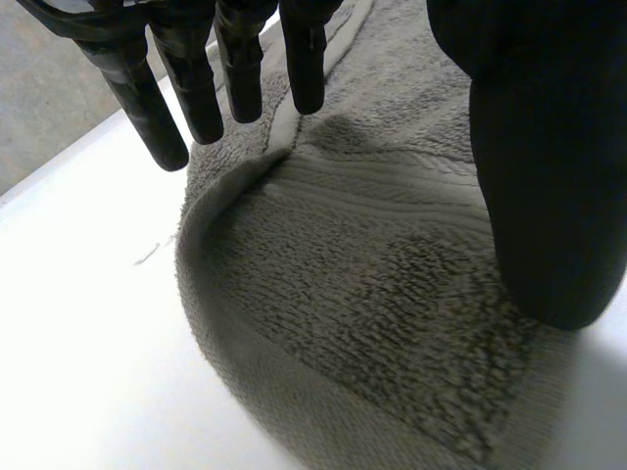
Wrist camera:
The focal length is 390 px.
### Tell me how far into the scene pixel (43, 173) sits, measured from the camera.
Around 58.0cm

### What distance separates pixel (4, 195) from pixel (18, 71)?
Around 19.7cm

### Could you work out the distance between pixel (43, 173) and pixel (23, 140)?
Around 10.1cm

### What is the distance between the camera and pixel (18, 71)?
Around 58.8cm

